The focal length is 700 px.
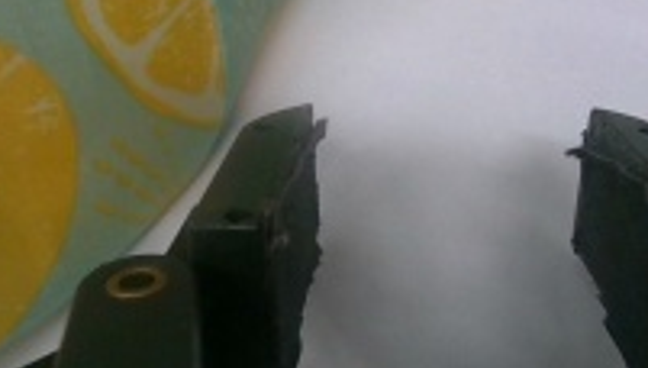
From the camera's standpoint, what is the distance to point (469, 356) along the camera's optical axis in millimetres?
104

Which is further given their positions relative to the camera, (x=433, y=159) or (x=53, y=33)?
(x=433, y=159)

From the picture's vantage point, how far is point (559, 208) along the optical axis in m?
0.12

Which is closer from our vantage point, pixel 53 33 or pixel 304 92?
pixel 53 33

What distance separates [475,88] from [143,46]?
5.9 centimetres

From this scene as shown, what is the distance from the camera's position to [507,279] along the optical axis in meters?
0.11

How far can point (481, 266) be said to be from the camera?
0.11 metres

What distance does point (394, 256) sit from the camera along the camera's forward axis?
11.2 cm

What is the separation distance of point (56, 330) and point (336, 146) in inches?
2.03

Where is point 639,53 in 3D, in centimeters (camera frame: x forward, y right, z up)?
(12.8, 6.1, 2.5)

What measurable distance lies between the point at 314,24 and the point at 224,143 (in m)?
0.03

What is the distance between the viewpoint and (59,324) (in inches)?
4.13

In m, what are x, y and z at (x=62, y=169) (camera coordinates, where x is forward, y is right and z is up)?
(0.099, -0.035, 0.002)

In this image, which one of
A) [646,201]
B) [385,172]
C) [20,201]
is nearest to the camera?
[646,201]

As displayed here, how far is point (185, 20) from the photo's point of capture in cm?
10.6

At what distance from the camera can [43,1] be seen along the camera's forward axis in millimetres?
94

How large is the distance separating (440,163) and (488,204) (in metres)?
0.01

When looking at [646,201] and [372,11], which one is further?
[372,11]

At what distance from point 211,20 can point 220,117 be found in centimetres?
1.6

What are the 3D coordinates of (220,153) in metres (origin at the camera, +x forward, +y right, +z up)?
(0.119, -0.017, 0.005)

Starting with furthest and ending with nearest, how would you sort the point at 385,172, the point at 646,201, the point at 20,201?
the point at 385,172
the point at 20,201
the point at 646,201

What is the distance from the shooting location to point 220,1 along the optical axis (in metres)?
0.11

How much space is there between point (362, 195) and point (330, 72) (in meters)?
0.03
